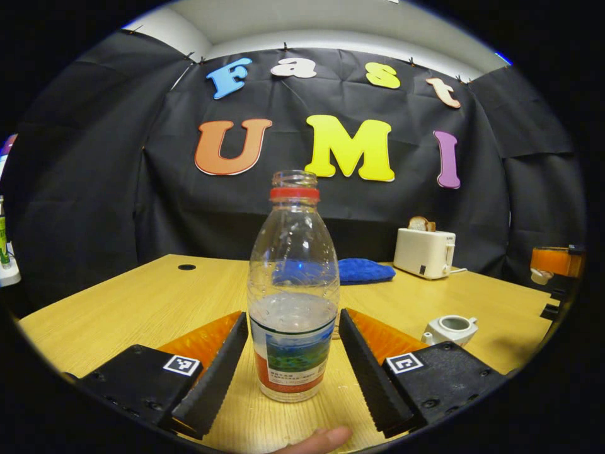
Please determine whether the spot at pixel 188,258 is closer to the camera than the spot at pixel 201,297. No.
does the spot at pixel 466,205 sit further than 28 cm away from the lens Yes.
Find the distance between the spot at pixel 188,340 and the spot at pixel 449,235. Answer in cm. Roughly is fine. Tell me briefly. 61 cm
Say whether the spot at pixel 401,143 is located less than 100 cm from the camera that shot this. Yes.
